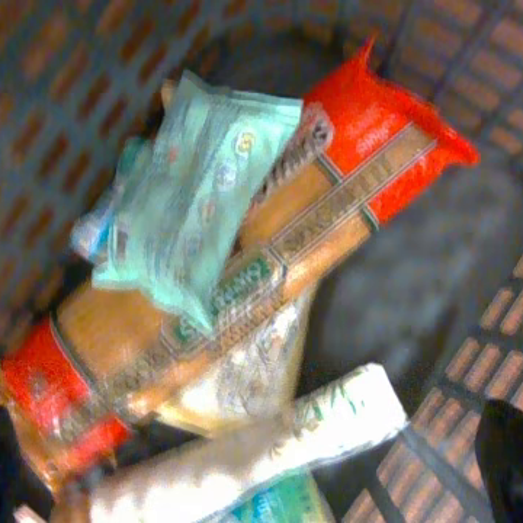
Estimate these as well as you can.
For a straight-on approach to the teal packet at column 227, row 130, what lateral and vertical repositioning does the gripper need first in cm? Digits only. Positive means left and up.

(1.0, 2.9)

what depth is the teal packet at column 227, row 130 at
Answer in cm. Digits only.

22.8

